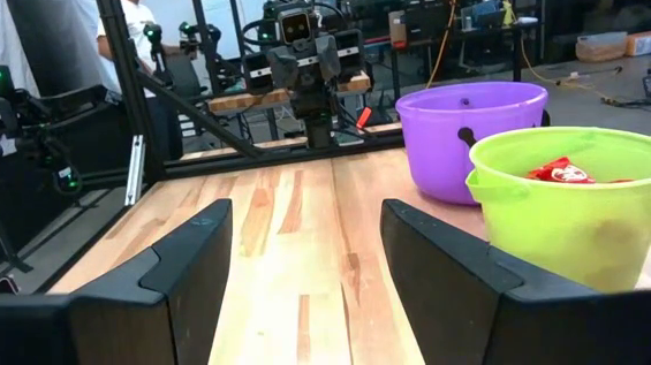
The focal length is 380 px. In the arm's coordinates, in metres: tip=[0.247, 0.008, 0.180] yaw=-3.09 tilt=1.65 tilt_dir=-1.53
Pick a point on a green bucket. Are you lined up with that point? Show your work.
Green bucket: at (573, 227)
Where the gripper would land if lowered vertically: below the picture
Error right in the picture ~ 0.190 m
Error up in the picture ~ 0.150 m
Picture right, in the arm's axes = (cos(yaw), sin(yaw)) = (cos(-3.09), sin(-3.09)) = (-0.999, -0.052)
Picture up, in the arm's axes = (-sin(yaw), cos(yaw)) = (0.052, -0.999)
Move = error right * picture right + error up * picture up = 0.190 * (-0.999, -0.052) + 0.150 * (0.052, -0.999) = (-0.182, -0.160) m
Target = tip + move = (0.247, 0.008) + (-0.182, -0.160) = (0.065, -0.152) m
Length of the move = sqrt((-0.182)**2 + (-0.160)**2) = 0.242 m
Lined up (within 0.02 m)? 0.242 >= 0.02, so no
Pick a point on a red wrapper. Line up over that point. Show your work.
Red wrapper: at (560, 173)
Where the gripper would land if lowered vertically: below the picture
Error right in the picture ~ 0.232 m
Error up in the picture ~ 0.223 m
Picture right, in the arm's axes = (cos(yaw), sin(yaw)) = (cos(-3.09), sin(-3.09)) = (-0.999, -0.052)
Picture up, in the arm's axes = (-sin(yaw), cos(yaw)) = (0.052, -0.999)
Move = error right * picture right + error up * picture up = 0.232 * (-0.999, -0.052) + 0.223 * (0.052, -0.999) = (-0.220, -0.235) m
Target = tip + move = (0.247, 0.008) + (-0.220, -0.235) = (0.027, -0.227) m
Length of the move = sqrt((-0.220)**2 + (-0.235)**2) = 0.322 m
Lined up before moving (within 0.02 m)? 0.322 >= 0.02, so no
